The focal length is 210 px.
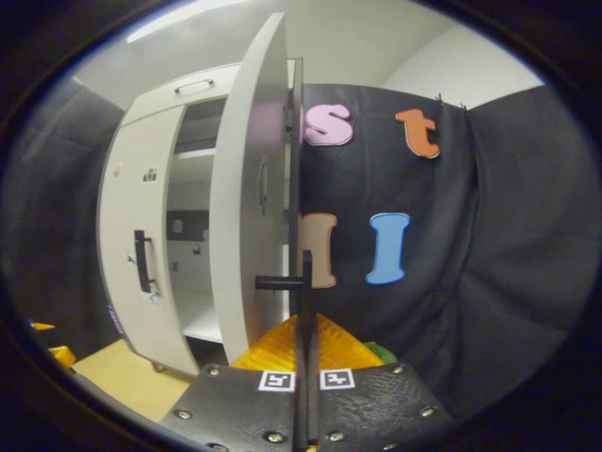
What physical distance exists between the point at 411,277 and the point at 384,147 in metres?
0.64

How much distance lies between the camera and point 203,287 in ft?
2.30

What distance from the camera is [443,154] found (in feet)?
2.22

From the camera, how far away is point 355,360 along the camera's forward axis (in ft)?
0.24

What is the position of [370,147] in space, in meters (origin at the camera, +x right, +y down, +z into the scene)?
(0.281, -0.368, 0.731)

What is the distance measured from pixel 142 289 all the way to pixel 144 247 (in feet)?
0.44

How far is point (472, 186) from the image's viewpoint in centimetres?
63.4

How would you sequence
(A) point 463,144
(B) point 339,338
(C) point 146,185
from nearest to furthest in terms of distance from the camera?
(B) point 339,338 < (C) point 146,185 < (A) point 463,144

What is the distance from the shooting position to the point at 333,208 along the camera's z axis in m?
0.75

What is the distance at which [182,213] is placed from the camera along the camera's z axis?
0.69m

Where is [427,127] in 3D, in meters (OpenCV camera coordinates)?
(0.579, -0.522, 0.679)

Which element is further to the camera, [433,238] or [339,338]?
[433,238]

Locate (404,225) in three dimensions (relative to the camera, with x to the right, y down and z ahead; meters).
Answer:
(0.416, -0.003, 0.735)

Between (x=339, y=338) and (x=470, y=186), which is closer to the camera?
(x=339, y=338)

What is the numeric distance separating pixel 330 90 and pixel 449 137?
613mm

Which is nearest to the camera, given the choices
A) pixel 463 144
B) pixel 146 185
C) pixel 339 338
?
pixel 339 338

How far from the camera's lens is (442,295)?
71.4 centimetres

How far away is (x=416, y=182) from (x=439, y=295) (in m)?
0.60

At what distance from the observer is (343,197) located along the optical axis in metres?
0.75

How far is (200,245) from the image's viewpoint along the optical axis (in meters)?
0.69

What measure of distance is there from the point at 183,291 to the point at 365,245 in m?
0.76

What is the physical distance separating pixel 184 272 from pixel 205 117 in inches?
25.67

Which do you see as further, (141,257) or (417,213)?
(417,213)
